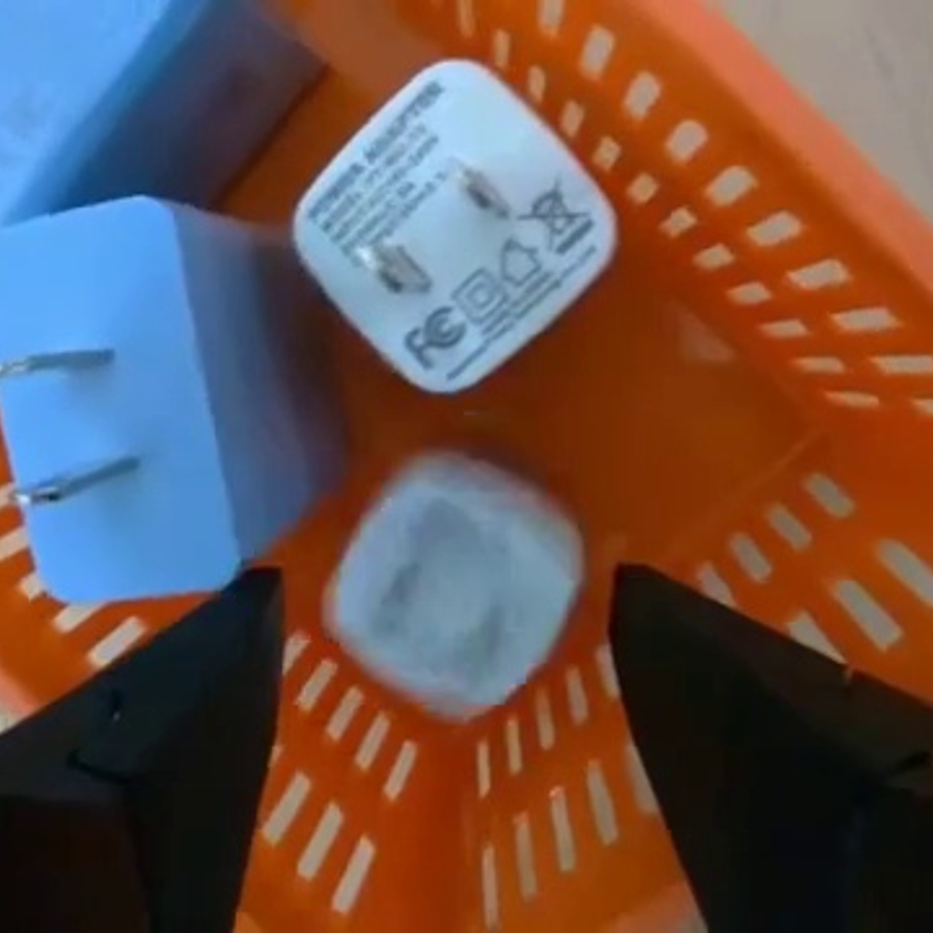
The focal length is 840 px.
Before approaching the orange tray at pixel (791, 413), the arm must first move 0.056 m right and 0.016 m up.
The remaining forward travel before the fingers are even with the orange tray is 0.033 m.
